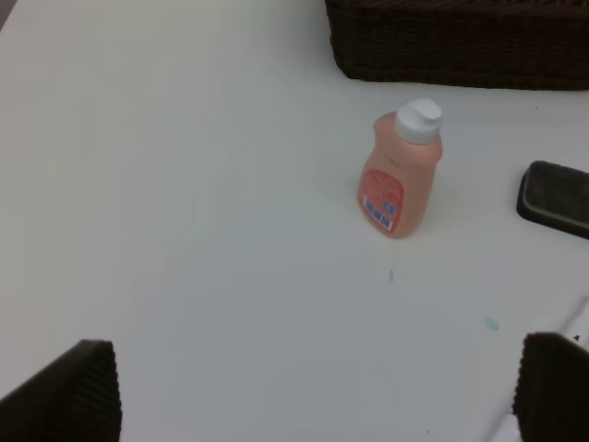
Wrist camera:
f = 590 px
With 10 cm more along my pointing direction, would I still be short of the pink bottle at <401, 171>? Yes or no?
yes
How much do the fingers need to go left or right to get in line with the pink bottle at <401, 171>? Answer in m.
right 0.059
